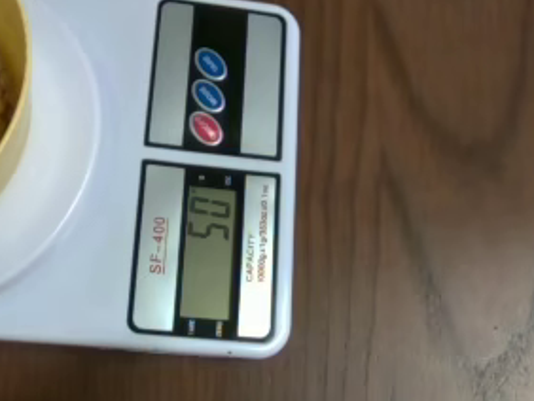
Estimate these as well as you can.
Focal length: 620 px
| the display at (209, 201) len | 2.0 in |
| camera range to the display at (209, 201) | 9.6 in |
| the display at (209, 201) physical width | 0.8 in |
